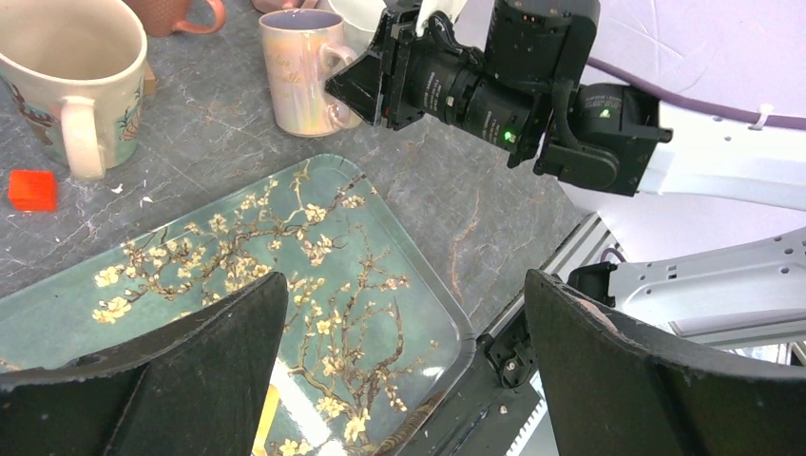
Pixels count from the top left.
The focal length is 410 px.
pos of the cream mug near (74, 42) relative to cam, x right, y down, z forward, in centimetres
(-26.8, -15.0, 32.6)
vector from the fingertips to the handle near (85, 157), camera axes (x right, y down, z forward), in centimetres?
(-21.6, -6.7, 12.4)
